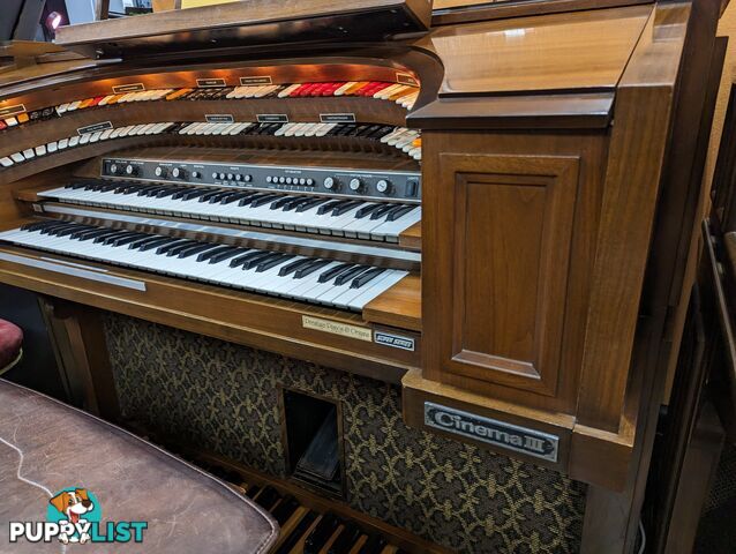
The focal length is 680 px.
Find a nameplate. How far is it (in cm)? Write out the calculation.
Location: (492, 432)
Edge pixels: (425, 412), (557, 450)
Size in pixels = √((557 - 425)² + (450 - 412)²) = 137 px
True size ≈ 19.6 cm
Depth = focal length × true size / size in pixels = 680 × 19.6 / 137 = 97.3 cm
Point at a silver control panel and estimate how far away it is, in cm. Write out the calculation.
Location: (270, 177)
Edge pixels: (102, 167), (420, 186)
Size in pixels = √((420 - 102)² + (186 - 167)²) = 319 px
True size ≈ 67.1 cm
Depth = focal length × true size / size in pixels = 680 × 67.1 / 319 = 143.0 cm
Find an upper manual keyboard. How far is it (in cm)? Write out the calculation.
Location: (250, 209)
Edge pixels: (39, 195), (420, 219)
Size in pixels = √((420 - 39)² + (219 - 195)²) = 382 px
True size ≈ 77.8 cm
Depth = focal length × true size / size in pixels = 680 × 77.8 / 382 = 138.5 cm
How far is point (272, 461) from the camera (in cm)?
179.9
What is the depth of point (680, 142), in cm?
103.8
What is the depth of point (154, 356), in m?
1.93
